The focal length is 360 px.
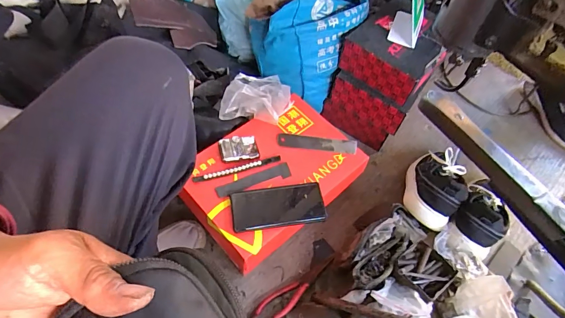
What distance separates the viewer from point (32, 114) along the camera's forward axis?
34.6 cm

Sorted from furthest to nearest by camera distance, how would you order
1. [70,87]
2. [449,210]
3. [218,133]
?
[218,133] → [449,210] → [70,87]

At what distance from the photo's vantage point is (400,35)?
705 mm

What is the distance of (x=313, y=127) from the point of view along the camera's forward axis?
2.360 feet

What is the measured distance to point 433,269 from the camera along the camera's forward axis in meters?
0.603

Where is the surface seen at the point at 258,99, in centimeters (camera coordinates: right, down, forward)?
(-4.5, -11.3, 68.9)

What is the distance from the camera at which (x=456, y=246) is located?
2.048ft

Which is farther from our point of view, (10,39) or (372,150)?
(372,150)

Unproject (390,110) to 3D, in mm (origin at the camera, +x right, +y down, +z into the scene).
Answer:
(219, -99, 735)

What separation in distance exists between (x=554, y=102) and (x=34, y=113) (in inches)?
39.04

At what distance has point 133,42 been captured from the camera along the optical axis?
1.275 ft

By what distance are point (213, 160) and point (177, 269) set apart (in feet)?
1.451

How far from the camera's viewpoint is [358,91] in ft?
2.464

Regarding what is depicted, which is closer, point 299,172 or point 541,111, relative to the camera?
point 299,172

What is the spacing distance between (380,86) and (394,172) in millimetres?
219

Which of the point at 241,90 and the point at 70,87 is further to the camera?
the point at 241,90

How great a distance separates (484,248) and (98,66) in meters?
0.649

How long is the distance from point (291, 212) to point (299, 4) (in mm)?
385

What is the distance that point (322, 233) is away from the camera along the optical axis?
2.382ft

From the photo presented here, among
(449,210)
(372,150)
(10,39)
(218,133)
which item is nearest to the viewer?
(10,39)

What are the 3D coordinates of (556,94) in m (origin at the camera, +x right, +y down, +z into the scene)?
(0.626, -0.147, 0.826)

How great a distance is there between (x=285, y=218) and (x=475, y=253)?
0.330 meters

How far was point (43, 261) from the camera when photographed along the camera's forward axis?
0.194 m
